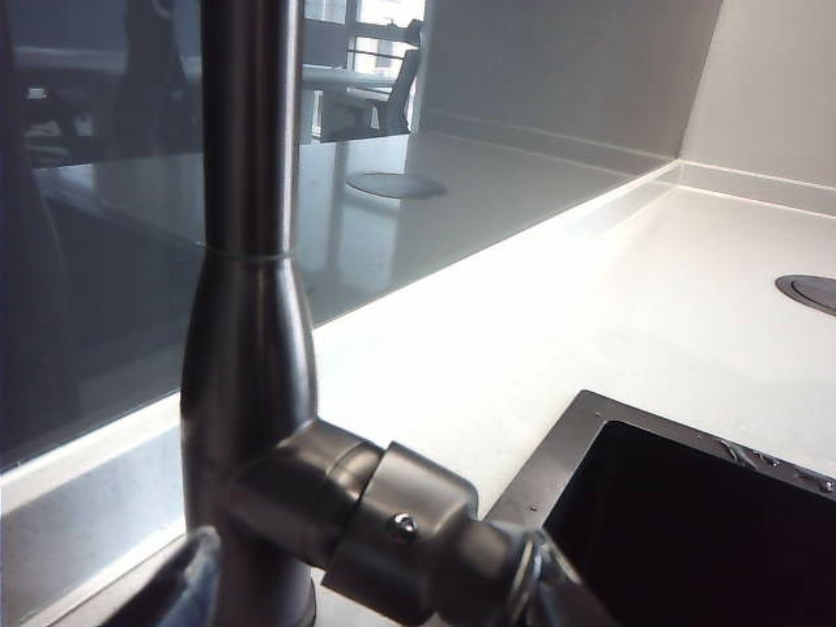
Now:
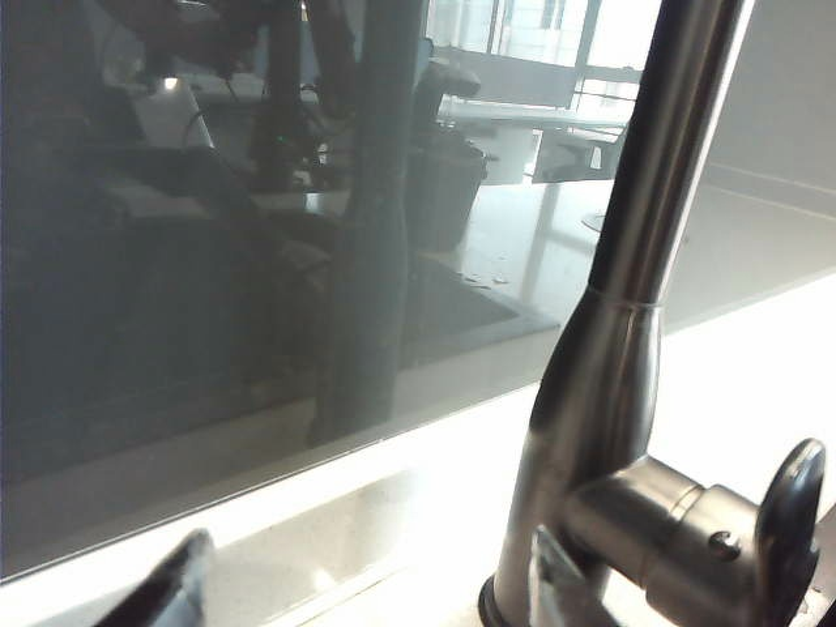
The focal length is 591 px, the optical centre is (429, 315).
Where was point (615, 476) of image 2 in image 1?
[279, 447]
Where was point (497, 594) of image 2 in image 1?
hidden
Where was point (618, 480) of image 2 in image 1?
[282, 450]
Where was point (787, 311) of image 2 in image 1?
[520, 249]
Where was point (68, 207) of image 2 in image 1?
out of view
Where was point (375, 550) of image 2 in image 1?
[43, 587]
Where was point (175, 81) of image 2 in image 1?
out of view
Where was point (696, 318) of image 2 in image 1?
[434, 265]
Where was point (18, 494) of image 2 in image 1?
out of view
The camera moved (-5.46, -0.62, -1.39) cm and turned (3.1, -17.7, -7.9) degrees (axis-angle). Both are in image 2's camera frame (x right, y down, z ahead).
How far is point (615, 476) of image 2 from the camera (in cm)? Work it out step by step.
Same point in image 1: (279, 447)
Lens distortion: small
With the camera's turn undone = (279, 447) rotated by (-3.1, 17.7, 7.9) degrees = (445, 467)
Shift in x = 445 - 615 = -170 px
Pixels from centre = 445 - 429 = 16 px
Depth = (focal length · move right - pixels from centre · move ahead) / shift = (591 · (-5.46) - 16 · (-1.39)) / (-170) = (-3226.86 - (-22.24)) / (-170) = -3204.62 / (-170) = 18.9 cm
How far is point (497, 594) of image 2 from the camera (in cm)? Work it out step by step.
Same point in image 1: hidden, so can't triangulate
Depth by eye ≈ 23.2 cm
